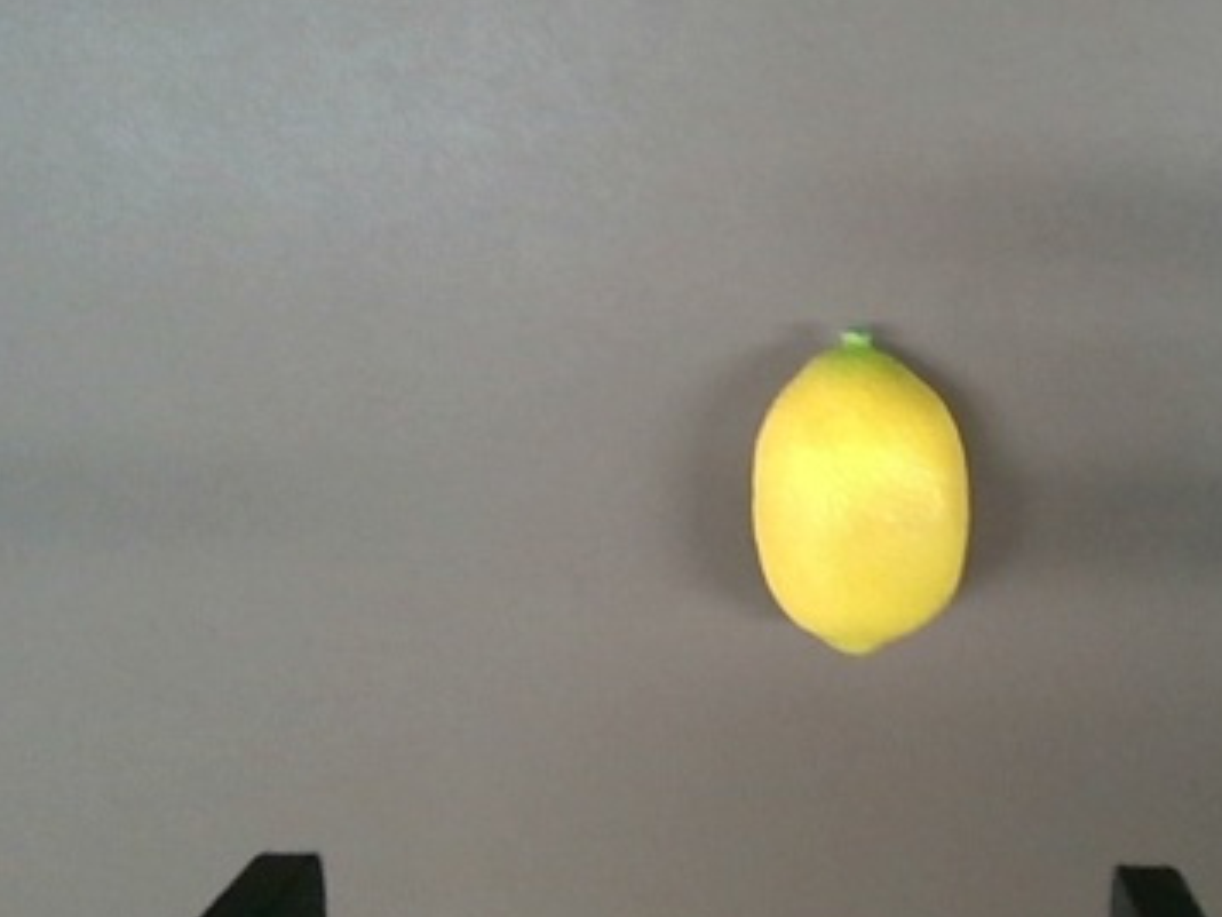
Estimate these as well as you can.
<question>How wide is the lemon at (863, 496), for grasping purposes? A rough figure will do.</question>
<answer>74 millimetres.</answer>
